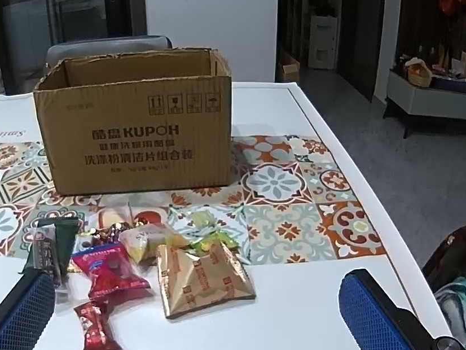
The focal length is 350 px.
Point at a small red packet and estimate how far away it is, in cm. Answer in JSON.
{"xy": [97, 333], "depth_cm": 25.5}
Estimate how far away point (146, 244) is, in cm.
33.1
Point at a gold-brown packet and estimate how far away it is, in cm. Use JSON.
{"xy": [201, 279], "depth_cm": 28.5}
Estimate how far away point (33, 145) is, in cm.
57.8
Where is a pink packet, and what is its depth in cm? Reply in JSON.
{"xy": [110, 271], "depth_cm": 30.0}
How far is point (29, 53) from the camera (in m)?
1.635
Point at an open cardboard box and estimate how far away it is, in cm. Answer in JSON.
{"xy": [136, 129], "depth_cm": 39.4}
